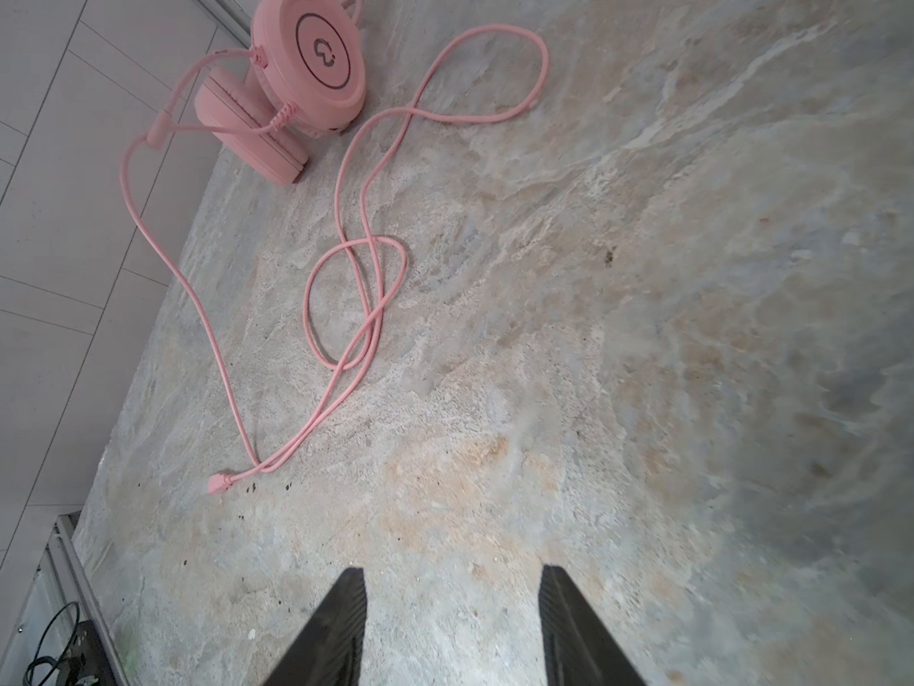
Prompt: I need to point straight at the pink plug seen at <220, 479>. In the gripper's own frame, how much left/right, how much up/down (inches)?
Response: Shift 8.0 in to the left and 6.0 in down.

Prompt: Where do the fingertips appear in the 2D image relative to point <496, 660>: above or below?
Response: In the 2D image, the fingertips are above point <496, 660>.

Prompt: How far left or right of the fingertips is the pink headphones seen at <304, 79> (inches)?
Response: Best guess: 4.6 in to the left.

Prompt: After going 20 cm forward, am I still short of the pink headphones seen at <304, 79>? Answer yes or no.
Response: Yes.

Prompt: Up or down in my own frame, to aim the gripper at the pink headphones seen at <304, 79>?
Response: The gripper should go up.

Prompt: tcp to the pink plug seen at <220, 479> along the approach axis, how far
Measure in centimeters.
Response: 21.0 cm ahead.

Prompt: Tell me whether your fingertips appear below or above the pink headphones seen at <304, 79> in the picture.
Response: The fingertips appear below the pink headphones seen at <304, 79> in the picture.

